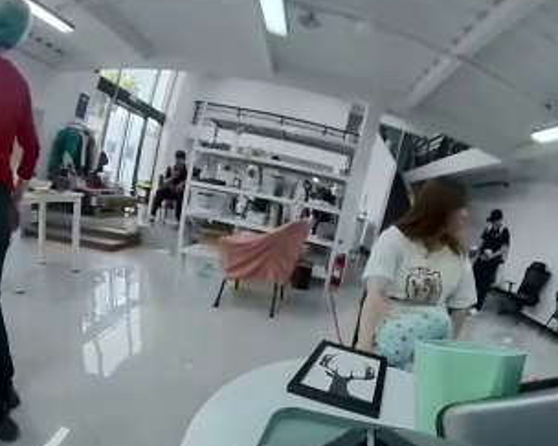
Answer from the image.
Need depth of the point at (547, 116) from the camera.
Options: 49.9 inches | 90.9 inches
90.9 inches
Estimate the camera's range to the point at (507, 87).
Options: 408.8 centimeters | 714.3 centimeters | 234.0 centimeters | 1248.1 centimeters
234.0 centimeters
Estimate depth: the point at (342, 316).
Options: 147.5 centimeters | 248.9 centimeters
248.9 centimeters
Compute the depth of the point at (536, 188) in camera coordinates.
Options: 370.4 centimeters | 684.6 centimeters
370.4 centimeters
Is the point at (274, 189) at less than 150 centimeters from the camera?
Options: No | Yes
No
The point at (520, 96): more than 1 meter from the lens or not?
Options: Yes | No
Yes
